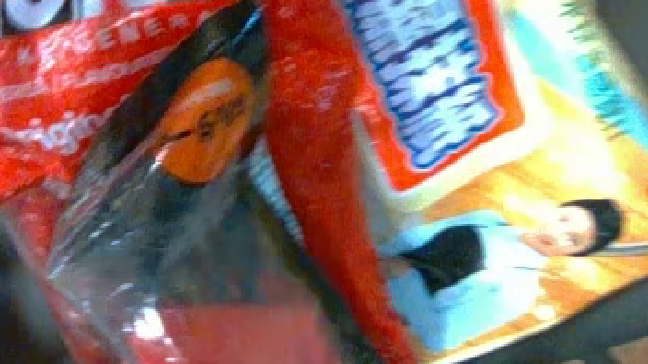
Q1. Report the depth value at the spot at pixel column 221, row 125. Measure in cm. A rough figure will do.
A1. 10

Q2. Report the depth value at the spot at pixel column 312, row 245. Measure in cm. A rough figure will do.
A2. 13

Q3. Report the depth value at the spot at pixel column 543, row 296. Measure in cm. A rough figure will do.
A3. 17

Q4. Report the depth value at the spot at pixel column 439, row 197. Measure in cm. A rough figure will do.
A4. 16

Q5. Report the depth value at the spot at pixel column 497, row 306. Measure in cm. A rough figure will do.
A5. 17

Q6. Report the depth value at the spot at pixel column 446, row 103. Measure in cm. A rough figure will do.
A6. 15

